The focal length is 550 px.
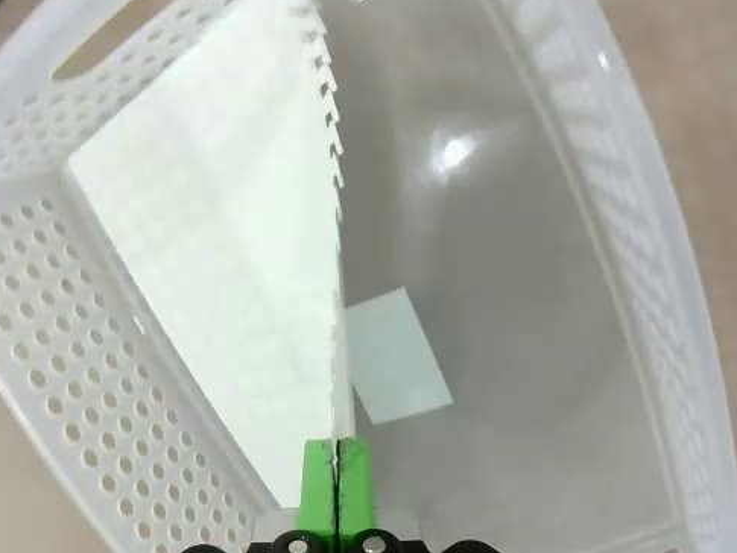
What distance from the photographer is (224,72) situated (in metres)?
0.181

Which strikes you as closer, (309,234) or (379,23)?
(379,23)

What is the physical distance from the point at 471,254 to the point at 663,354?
75mm

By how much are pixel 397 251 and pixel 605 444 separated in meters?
0.113

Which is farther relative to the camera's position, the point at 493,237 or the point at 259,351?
the point at 259,351

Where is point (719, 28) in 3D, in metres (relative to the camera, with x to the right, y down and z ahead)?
(0.118, -0.086, 0.146)

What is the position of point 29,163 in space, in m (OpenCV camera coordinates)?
(-0.132, -0.047, 0.185)

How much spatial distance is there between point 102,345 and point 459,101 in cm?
16.8

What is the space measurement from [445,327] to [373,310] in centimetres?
2.7

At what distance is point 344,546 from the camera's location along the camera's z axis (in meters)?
0.100

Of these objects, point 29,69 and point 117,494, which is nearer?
point 29,69

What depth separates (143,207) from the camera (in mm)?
208

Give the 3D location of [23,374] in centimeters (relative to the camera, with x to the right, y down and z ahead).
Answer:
(-12.5, 3.3, 17.0)

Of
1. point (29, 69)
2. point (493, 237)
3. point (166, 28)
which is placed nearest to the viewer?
point (29, 69)

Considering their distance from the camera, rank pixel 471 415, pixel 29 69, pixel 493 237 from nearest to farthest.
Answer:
pixel 29 69 → pixel 493 237 → pixel 471 415

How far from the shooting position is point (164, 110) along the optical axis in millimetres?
192

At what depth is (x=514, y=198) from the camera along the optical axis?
180 mm

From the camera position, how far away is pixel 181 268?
21.3 cm

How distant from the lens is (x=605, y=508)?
0.208 meters

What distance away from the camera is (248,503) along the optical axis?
0.242 metres

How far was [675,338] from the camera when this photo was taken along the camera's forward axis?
4.98 inches

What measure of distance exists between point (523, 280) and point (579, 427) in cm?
6.5

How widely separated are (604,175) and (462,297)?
0.236 feet
